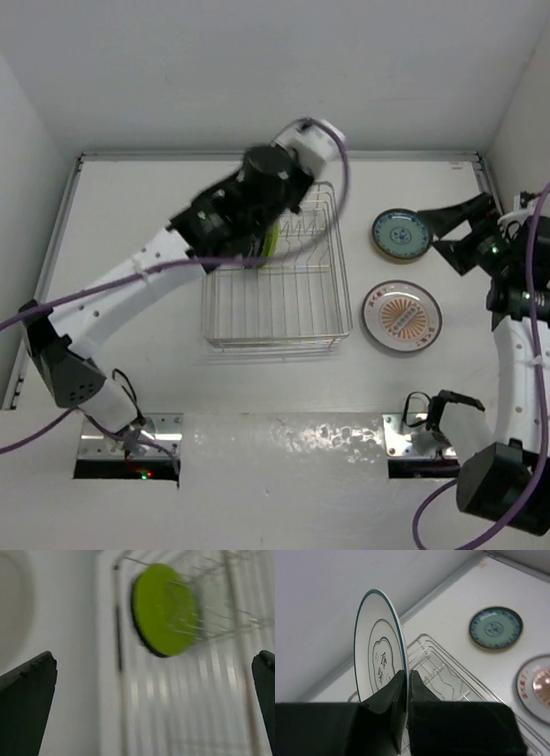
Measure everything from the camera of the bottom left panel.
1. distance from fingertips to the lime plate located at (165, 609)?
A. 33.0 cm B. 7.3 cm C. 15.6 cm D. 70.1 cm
A
